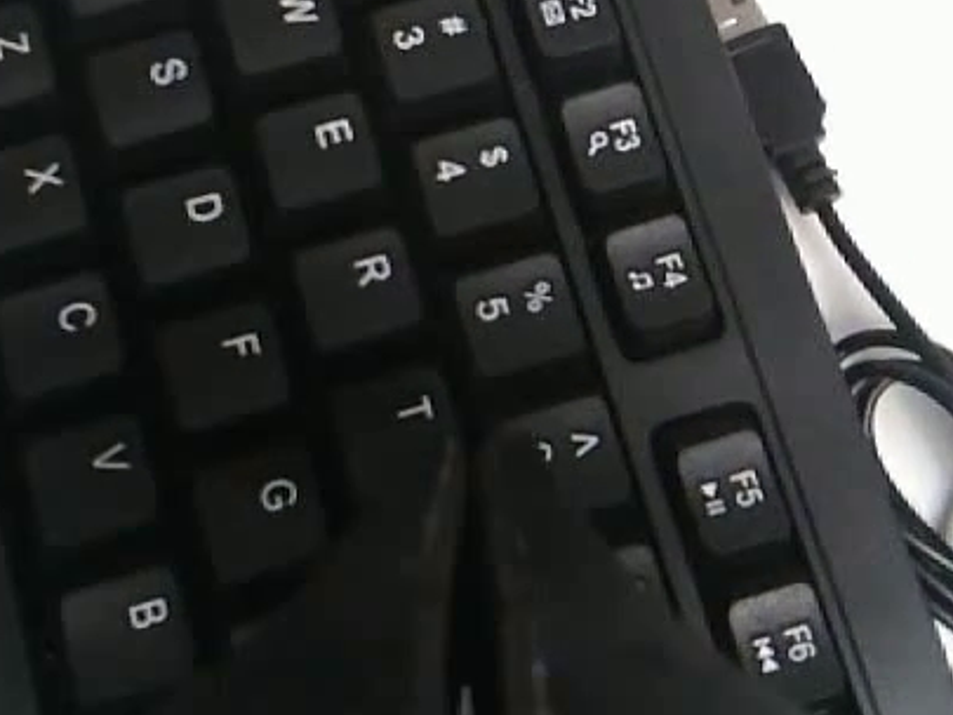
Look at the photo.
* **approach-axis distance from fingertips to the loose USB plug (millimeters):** 72
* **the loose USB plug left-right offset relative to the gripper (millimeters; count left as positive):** -46
